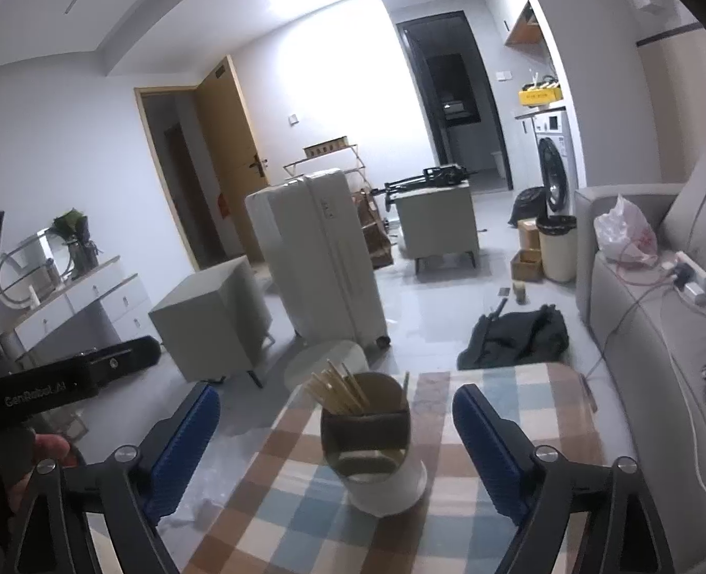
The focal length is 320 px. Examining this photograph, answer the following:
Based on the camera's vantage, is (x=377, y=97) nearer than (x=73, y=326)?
No

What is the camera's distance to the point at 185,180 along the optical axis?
3552 millimetres

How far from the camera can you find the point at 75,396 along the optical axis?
0.096 m

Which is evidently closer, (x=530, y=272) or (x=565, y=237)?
(x=565, y=237)

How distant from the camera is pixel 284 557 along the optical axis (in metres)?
0.311

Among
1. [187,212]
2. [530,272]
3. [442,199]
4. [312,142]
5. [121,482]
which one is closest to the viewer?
[121,482]

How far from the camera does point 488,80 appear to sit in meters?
2.565

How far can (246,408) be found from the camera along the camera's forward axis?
1.158 m

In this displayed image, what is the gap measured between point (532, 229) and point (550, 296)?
50.9 centimetres

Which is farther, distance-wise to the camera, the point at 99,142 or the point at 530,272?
the point at 99,142

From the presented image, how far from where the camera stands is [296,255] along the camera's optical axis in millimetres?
1045

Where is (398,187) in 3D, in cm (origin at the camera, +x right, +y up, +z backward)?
(27.2, 58.5, -181.6)

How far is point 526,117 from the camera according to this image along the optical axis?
224.0 centimetres

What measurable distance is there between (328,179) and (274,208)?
201 millimetres

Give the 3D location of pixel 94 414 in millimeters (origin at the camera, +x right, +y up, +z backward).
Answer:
(-1535, -744, -1318)

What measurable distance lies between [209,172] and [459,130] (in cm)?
386.1

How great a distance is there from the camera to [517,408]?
0.454 meters

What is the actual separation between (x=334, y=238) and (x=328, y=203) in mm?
121

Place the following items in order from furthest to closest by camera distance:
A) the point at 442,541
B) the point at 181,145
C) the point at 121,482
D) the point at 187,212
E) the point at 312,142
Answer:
the point at 187,212 > the point at 181,145 > the point at 312,142 > the point at 442,541 > the point at 121,482

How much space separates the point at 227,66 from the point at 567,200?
2855 millimetres

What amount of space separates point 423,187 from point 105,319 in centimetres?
204.6

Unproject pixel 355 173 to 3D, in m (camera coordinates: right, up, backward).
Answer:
(0.024, 0.983, -2.649)

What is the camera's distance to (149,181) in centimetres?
217.8
